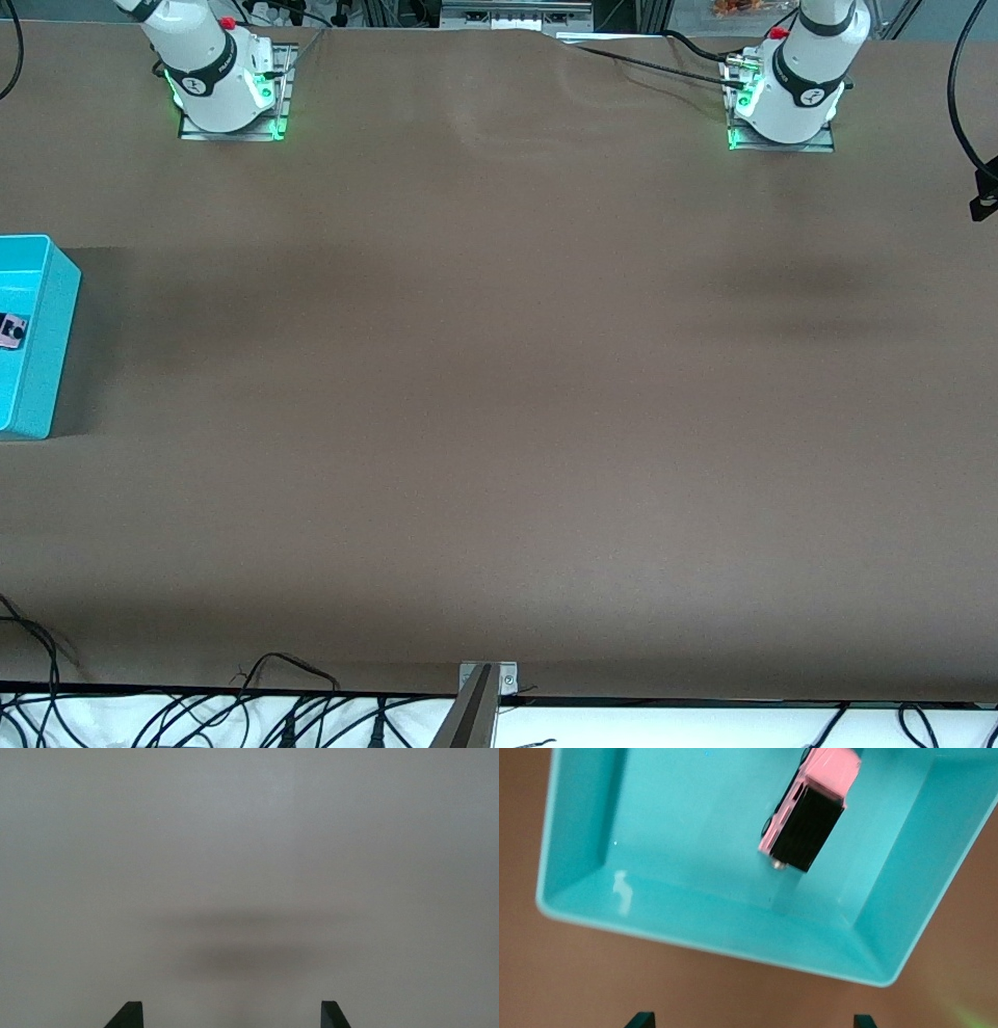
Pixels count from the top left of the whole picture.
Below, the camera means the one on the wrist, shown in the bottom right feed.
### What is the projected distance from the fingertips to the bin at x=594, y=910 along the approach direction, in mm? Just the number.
114

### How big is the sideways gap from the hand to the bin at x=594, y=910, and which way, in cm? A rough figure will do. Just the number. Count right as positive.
-14

